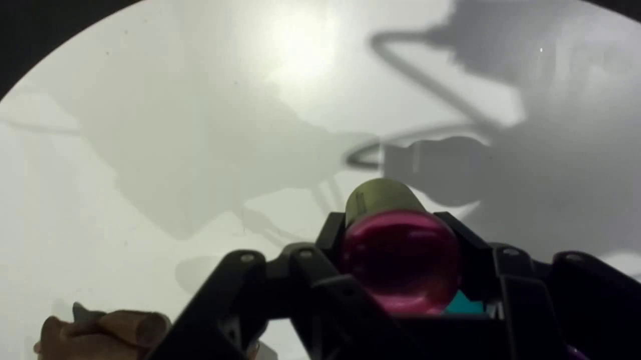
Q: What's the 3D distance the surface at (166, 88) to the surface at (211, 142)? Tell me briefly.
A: Between the surface at (166, 88) and the surface at (211, 142), the distance is 2.2 inches.
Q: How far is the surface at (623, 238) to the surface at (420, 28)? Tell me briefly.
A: The surface at (420, 28) lies at a distance from the surface at (623, 238) of about 8.4 inches.
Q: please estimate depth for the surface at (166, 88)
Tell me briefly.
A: The surface at (166, 88) sits 11.8 inches from the camera.
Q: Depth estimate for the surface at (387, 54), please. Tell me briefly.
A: The depth of the surface at (387, 54) is 10.2 inches.
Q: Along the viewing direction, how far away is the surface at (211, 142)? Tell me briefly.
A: The surface at (211, 142) sits 12.1 inches from the camera.
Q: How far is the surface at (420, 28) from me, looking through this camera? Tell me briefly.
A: From where the picture was taken, the surface at (420, 28) is about 9.8 inches away.
